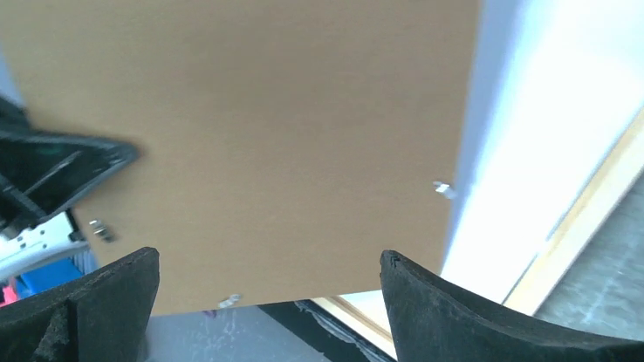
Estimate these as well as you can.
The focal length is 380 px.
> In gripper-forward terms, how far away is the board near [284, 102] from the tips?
Something like 142 mm.
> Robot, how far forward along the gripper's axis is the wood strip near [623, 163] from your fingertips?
Estimated 110 mm.
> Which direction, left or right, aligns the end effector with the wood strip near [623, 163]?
It's right for the wood strip near [623, 163].
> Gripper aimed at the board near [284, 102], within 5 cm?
yes
